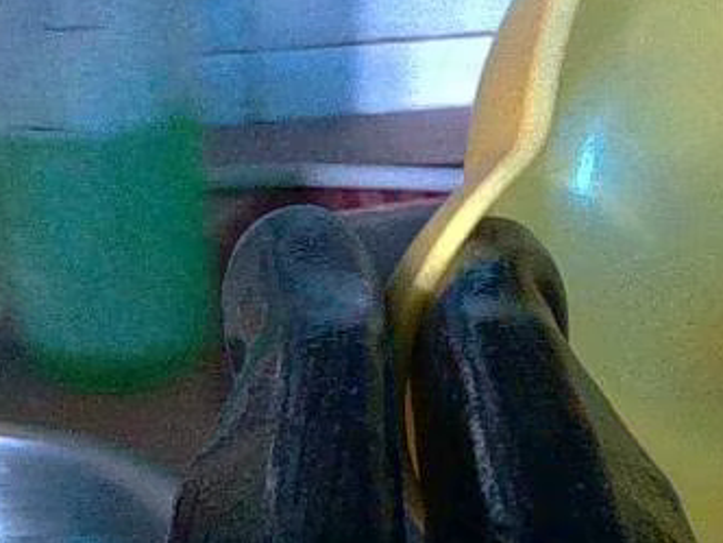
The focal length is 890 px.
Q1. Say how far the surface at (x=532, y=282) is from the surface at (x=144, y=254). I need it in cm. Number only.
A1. 18.2

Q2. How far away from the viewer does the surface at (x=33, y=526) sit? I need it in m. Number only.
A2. 0.192

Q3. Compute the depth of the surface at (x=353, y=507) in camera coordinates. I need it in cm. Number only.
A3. 6.2

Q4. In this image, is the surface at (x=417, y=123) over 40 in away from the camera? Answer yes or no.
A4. No.

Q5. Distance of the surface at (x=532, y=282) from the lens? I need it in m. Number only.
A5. 0.085

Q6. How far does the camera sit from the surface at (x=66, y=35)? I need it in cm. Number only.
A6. 20.7

